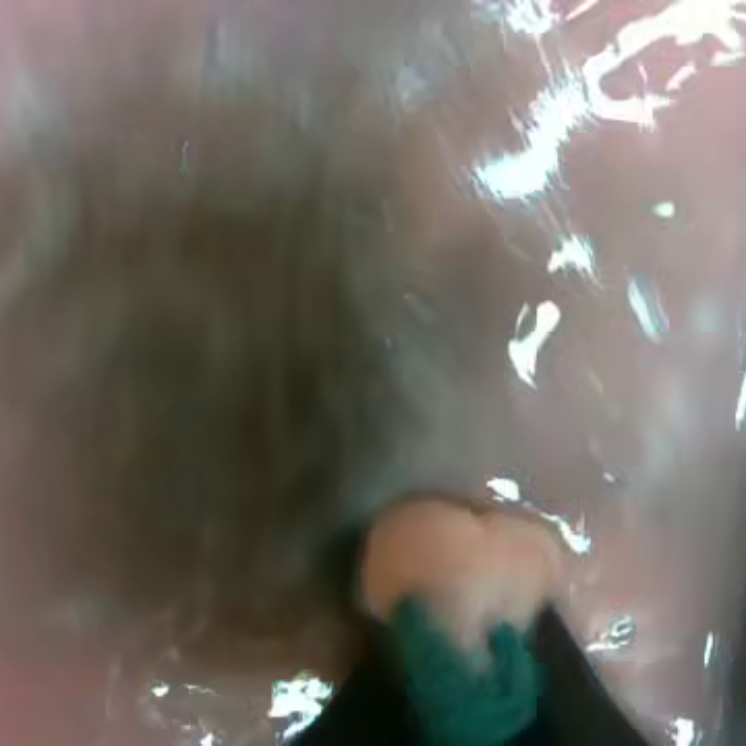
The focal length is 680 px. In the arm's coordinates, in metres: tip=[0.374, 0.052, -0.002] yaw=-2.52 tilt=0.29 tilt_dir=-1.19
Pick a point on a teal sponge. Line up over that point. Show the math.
Teal sponge: at (454, 662)
Going straight down, the gripper lands at: (465, 613)
Gap right in the picture ≈ -0.003 m
Gap up in the picture ≈ 0.008 m, ignoring height (the point only appears below the landing spot because of the viewpoint)
Picture right, in the arm's axes = (cos(yaw), sin(yaw)) = (cos(-2.52), sin(-2.52)) = (-0.813, -0.582)
Picture up, in the arm's axes = (-sin(yaw), cos(yaw)) = (0.582, -0.813)
Move = gap right × picture right + gap up × picture up = -0.003 × (-0.813, -0.582) + 0.008 × (0.582, -0.813) = (0.007, -0.005) m
Target = tip + move = (0.374, 0.052) + (0.007, -0.005) = (0.381, 0.047) m
Length of the move = √(0.007² + (-0.005)²) = 0.009 m
Lined up before the move (within 0.02 m)? 0.009 < 0.02, so yes
